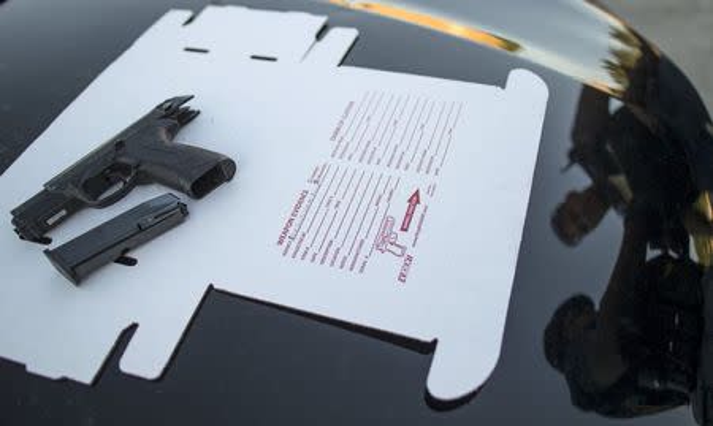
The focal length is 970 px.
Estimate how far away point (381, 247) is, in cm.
72.4
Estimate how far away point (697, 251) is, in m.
0.73
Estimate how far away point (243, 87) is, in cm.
88.5
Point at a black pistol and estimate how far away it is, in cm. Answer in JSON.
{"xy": [127, 171], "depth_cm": 81.8}
